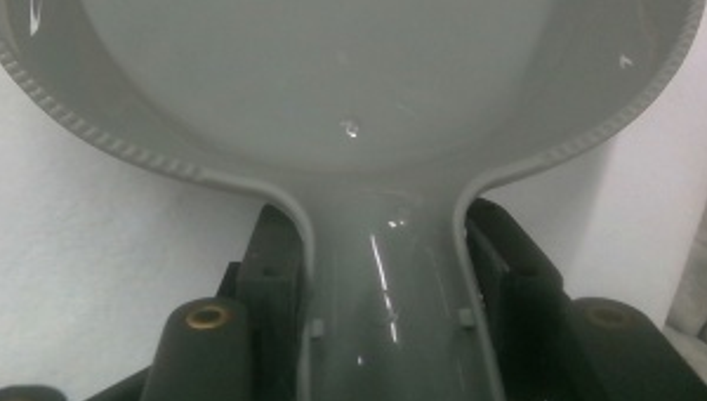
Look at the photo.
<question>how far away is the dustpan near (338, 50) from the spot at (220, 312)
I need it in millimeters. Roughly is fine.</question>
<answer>Straight line: 79 mm.</answer>
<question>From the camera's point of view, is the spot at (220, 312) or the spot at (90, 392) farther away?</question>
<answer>I'd go with the spot at (90, 392).</answer>
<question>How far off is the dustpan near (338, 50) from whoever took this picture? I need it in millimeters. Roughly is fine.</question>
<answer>Its depth is about 127 mm.</answer>
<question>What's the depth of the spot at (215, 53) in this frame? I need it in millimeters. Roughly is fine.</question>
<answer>Around 121 mm.</answer>
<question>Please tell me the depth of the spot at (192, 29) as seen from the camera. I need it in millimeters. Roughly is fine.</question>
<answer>123 mm.</answer>
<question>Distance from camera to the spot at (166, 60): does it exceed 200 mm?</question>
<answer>no</answer>
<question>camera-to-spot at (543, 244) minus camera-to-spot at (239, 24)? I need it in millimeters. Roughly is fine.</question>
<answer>by 30 mm</answer>
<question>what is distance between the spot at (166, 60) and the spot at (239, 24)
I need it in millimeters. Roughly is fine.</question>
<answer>20 mm</answer>
